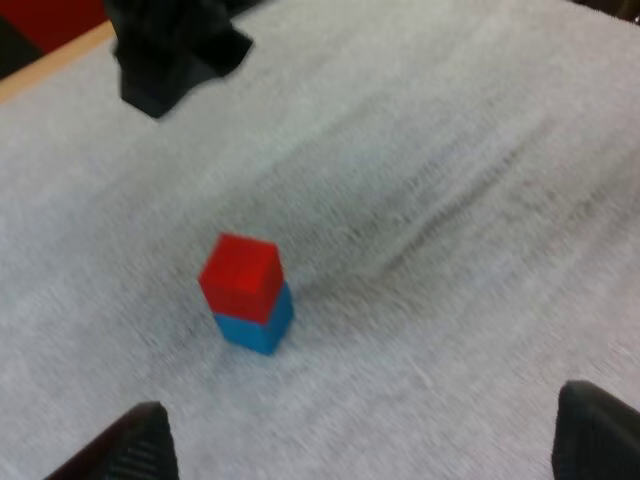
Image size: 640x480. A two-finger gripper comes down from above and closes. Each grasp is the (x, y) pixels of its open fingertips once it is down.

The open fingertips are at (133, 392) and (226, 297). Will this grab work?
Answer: No

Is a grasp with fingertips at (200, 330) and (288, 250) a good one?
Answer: Yes

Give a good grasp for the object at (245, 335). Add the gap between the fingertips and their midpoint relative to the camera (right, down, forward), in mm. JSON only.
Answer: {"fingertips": [[193, 288], [301, 289]], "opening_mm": 75, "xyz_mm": [-58, 26, 410]}

